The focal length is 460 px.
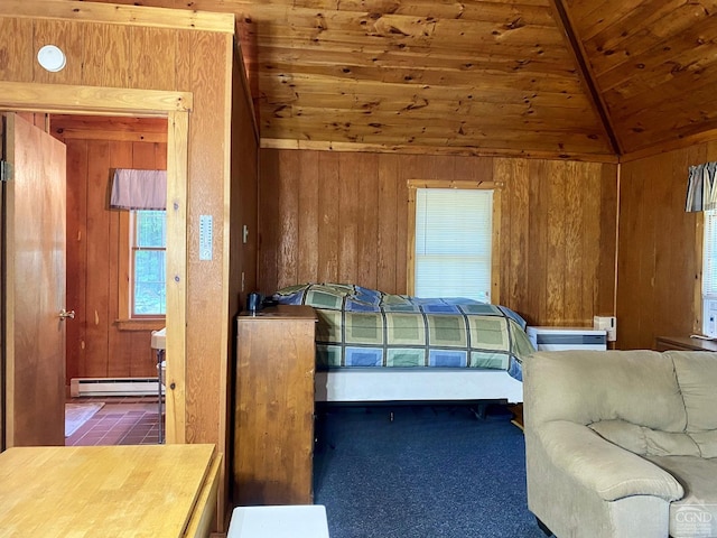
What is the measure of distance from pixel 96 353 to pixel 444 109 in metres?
3.88

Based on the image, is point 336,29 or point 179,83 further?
point 336,29

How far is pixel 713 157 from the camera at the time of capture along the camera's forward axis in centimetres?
356

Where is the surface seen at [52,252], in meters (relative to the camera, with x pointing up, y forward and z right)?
(0.10, 2.70, -1.81)

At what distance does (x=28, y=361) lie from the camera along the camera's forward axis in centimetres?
240

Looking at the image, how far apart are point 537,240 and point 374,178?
5.82 feet

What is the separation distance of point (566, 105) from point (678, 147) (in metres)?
0.97

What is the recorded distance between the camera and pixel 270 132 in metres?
4.24

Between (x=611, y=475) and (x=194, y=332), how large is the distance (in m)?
1.80

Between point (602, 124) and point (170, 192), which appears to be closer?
point (170, 192)

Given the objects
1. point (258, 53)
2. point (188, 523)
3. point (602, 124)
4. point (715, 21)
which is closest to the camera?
point (188, 523)

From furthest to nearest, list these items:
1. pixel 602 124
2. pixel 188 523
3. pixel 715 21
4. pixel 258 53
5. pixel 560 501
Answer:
pixel 602 124, pixel 258 53, pixel 715 21, pixel 560 501, pixel 188 523

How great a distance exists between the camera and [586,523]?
1.78 metres

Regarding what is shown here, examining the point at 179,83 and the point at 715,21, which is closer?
the point at 179,83

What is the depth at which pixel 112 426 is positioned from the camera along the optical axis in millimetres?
3506

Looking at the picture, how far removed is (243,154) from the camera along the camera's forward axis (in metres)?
2.93

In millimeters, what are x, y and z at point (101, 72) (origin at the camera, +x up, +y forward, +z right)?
(882, 2047, -1153)

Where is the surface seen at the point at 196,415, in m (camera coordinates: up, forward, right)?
(-0.69, 2.15, -0.76)

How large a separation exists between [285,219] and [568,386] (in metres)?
3.00

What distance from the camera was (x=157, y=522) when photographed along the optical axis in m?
1.07

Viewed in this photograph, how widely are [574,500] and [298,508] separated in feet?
3.73

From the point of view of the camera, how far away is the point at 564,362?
217cm

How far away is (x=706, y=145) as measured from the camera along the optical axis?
3.61m
